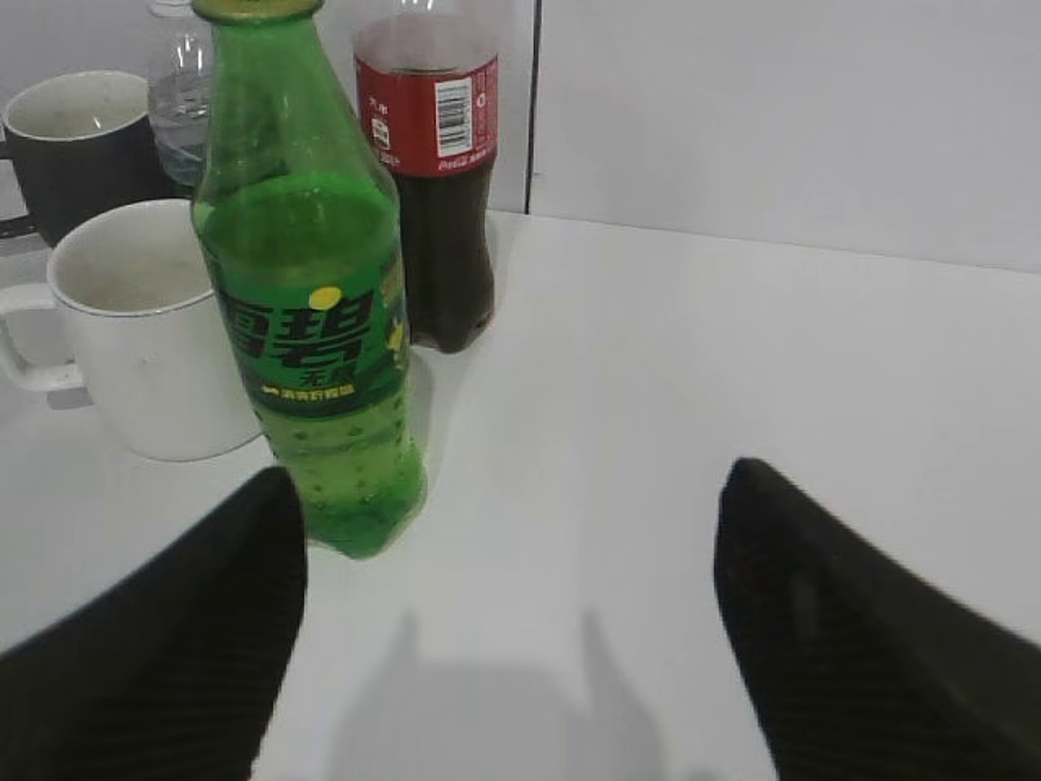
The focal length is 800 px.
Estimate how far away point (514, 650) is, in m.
0.30
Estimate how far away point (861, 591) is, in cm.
8.1
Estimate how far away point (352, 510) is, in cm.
30.8
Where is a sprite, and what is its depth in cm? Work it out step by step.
Location: (317, 326)
Opposite edges: (214, 285), (402, 268)
Apparent span = √((402 - 214)² + (285 - 268)²) = 189 px
True span ≈ 5.5 cm
Distance from the camera = focal length · true span / apparent span = 800 · 5.5 / 189 = 23.3 cm
